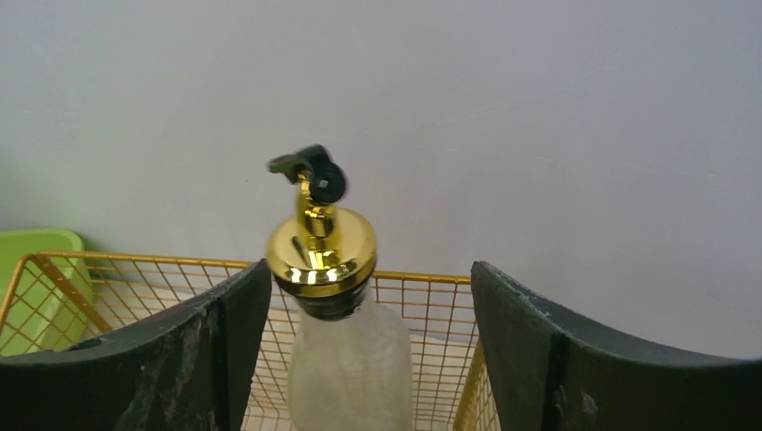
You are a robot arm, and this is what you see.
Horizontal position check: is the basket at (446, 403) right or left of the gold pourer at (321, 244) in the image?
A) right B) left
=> A) right
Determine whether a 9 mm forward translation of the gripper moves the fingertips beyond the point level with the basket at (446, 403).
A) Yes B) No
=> B) No
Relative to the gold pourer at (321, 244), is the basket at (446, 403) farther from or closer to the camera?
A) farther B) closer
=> A) farther
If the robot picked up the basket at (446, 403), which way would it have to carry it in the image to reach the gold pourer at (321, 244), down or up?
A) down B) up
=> B) up
